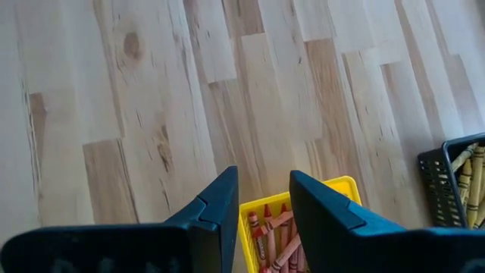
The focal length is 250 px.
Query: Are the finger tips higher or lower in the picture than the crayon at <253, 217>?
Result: higher
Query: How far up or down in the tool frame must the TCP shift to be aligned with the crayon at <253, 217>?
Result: 4.4 inches down
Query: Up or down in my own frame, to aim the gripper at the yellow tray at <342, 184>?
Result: down
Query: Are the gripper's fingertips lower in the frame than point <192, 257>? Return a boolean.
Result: false
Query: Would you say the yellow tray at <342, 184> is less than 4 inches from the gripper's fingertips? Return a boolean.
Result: false
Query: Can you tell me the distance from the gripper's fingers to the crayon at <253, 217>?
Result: 6.3 inches
